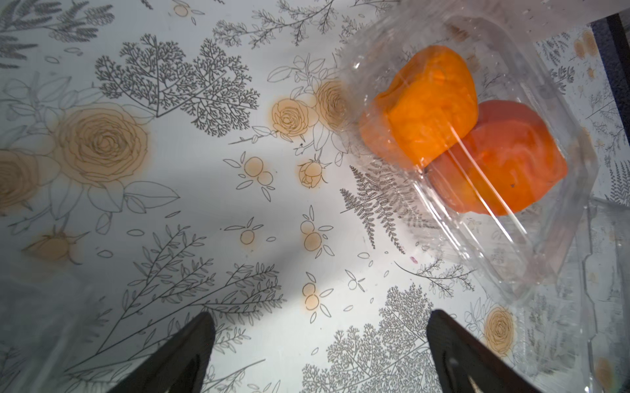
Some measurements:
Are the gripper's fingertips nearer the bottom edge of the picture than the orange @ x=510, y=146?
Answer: yes
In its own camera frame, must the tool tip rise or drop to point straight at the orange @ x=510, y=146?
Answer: up
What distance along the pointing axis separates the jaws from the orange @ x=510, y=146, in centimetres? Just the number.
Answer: 7.2
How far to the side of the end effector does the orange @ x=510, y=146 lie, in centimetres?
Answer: 11.9 to the right
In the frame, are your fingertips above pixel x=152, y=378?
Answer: yes
